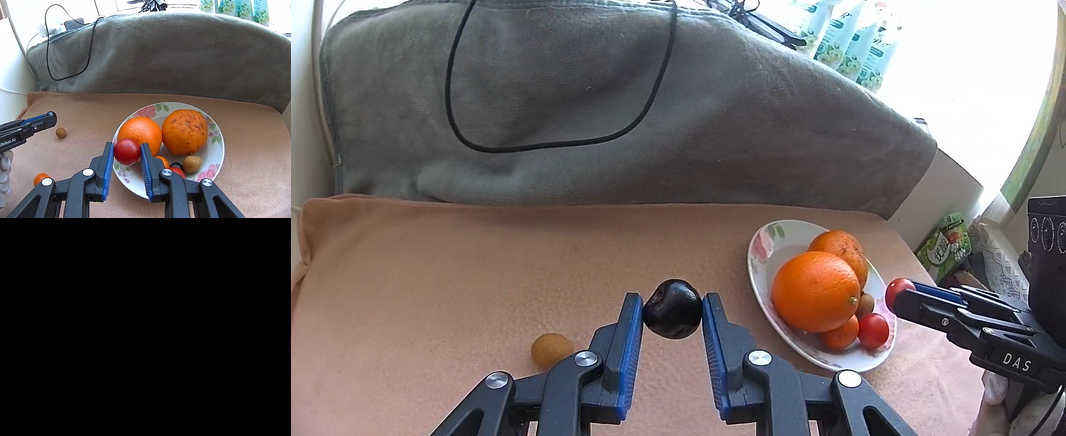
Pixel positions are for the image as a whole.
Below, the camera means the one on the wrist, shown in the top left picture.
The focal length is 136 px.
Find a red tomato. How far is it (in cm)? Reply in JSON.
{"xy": [127, 151], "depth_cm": 11.2}
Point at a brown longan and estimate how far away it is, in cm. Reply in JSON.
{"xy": [191, 163], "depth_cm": 15.8}
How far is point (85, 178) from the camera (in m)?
0.070
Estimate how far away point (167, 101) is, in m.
0.286
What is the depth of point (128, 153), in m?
0.112
